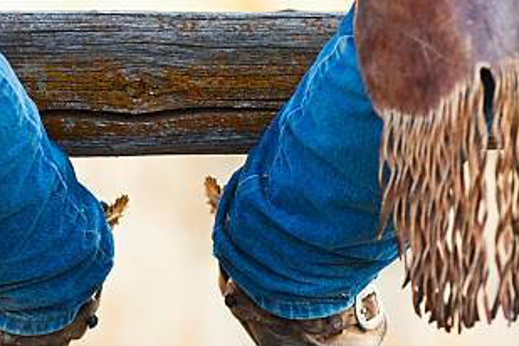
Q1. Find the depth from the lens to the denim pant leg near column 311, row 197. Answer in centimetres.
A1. 151.8 cm

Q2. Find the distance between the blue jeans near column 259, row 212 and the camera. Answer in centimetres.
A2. 157.8 cm

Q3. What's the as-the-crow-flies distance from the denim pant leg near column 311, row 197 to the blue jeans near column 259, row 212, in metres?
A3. 0.070 m

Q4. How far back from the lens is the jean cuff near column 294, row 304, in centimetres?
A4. 168.4 cm

